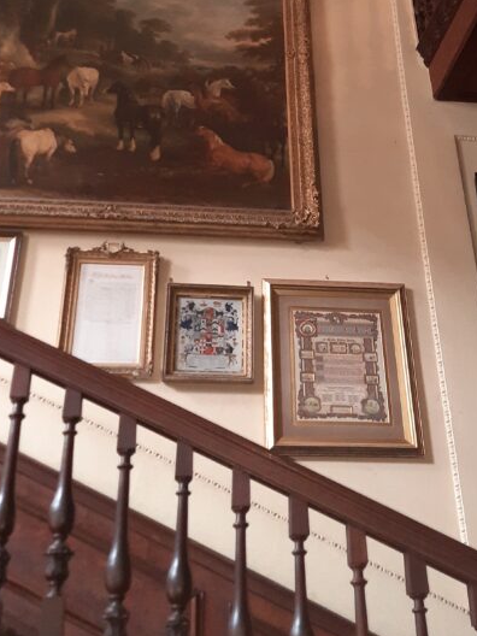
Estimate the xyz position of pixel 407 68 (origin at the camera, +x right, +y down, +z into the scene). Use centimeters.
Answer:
(97, -143, 517)

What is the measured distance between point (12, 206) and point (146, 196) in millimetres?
641

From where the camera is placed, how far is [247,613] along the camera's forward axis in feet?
8.50

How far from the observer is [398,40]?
5258 mm

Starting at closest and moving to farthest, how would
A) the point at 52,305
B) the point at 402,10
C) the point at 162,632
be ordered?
1. the point at 162,632
2. the point at 52,305
3. the point at 402,10

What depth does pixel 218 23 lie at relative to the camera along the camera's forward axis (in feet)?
17.1

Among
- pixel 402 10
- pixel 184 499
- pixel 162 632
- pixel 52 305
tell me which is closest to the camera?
pixel 184 499

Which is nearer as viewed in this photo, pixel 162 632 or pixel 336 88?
pixel 162 632

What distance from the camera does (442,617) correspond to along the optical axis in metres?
3.89

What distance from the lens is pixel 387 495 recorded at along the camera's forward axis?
409cm

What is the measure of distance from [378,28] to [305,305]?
1.93 metres

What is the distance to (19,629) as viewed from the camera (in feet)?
11.7

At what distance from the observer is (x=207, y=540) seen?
3.89 meters

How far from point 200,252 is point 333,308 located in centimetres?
70

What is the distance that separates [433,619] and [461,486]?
576mm

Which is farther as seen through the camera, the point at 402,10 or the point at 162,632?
the point at 402,10

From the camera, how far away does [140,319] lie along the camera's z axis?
170 inches

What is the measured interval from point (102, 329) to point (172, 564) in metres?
1.83

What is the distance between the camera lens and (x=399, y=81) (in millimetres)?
5121

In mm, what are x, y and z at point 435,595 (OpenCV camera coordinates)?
(805, 1120, 3895)

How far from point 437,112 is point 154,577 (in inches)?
113

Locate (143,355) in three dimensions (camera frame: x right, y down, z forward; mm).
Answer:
(-420, 163, 4222)

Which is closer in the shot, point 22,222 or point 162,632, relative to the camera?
point 162,632
